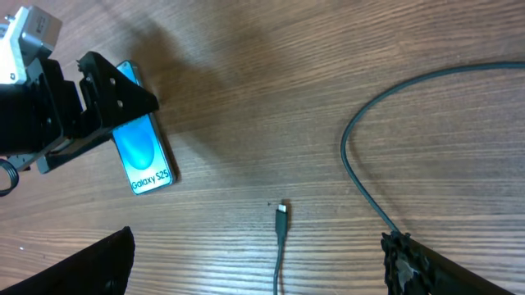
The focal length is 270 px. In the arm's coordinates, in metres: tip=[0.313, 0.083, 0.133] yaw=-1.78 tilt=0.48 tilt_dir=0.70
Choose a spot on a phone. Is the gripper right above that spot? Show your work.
Phone: pixel (146, 164)
Where the gripper would land: (325, 165)
Gap right in the picture ~ -0.196 m
Gap up in the picture ~ -0.014 m
Picture right, in the arm's axes = (cos(yaw), sin(yaw)) = (cos(-1.78), sin(-1.78)) = (-0.208, -0.978)
Picture up, in the arm's axes = (-sin(yaw), cos(yaw)) = (0.978, -0.208)
Move = gap right * picture right + gap up * picture up = -0.196 * (-0.208, -0.978) + (-0.014) * (0.978, -0.208) = (0.027, 0.195) m
Target = tip + move = (0.313, 0.083) + (0.027, 0.195) = (0.340, 0.278) m
Distance to move = sqrt(0.027**2 + 0.195**2) = 0.197 m
Lined up (within 0.02 m)? 0.197 >= 0.02, so no
